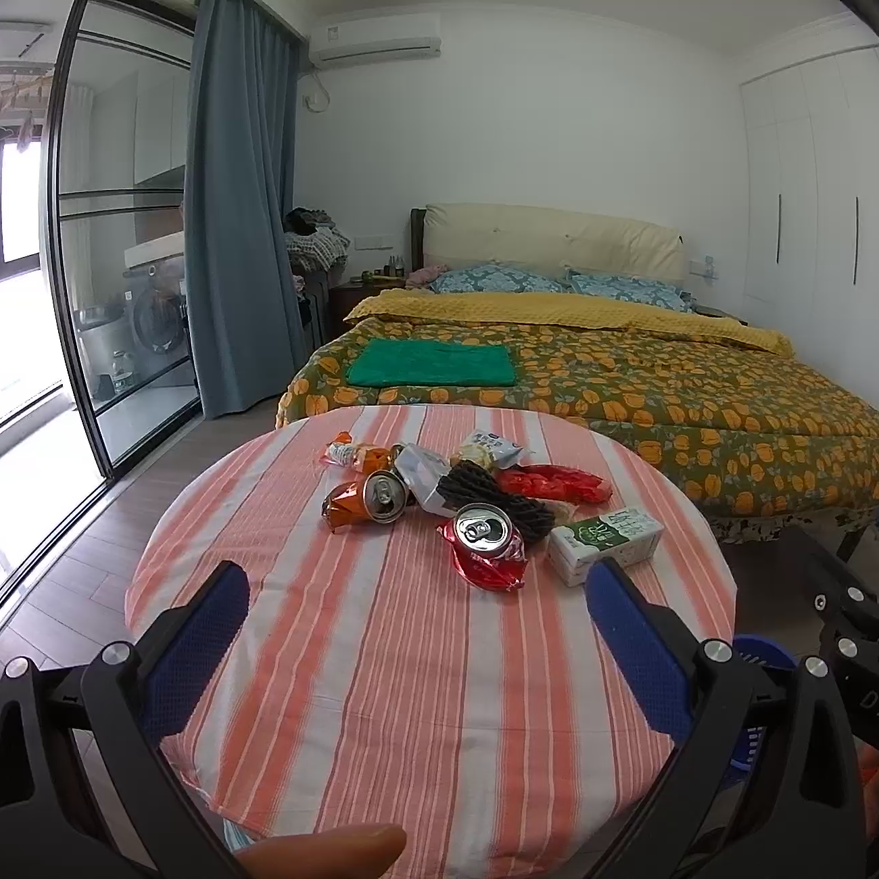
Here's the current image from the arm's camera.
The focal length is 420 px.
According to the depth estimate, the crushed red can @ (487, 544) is 353 millimetres from the camera.
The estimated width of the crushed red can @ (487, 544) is 66 millimetres.
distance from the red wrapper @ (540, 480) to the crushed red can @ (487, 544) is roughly 148 millimetres
